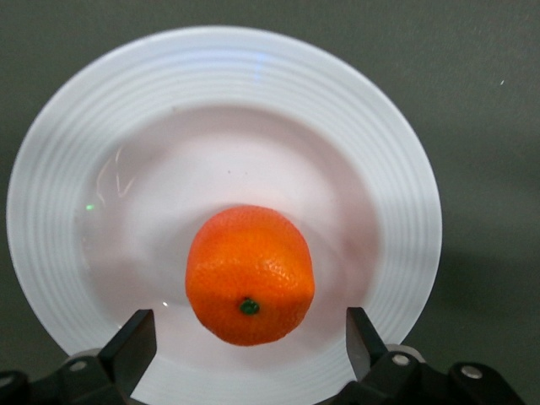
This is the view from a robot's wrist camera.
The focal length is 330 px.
* **the orange - width:** 6.0 centimeters
* **distance between the orange near (251, 273) and the pale plate near (51, 212):** 10.6 centimeters
